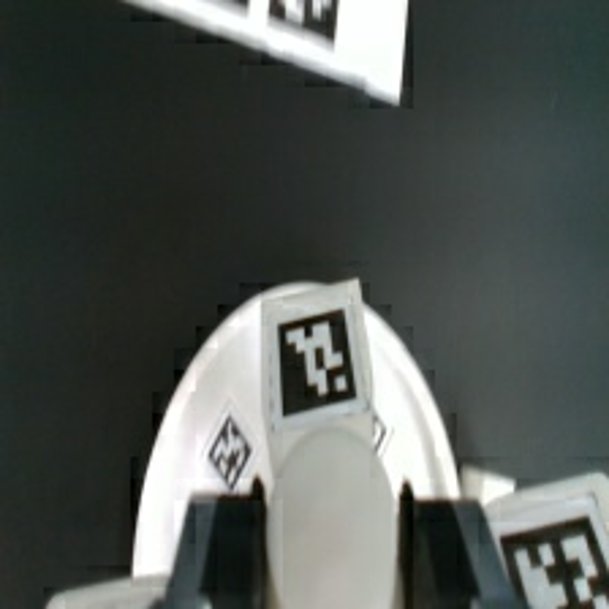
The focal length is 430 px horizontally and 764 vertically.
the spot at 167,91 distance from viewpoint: 288 millimeters
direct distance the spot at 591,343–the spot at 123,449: 326 millimeters
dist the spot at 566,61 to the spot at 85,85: 350 millimeters
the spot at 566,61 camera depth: 333 millimeters
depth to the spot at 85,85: 280 millimeters
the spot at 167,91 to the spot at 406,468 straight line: 213 millimeters
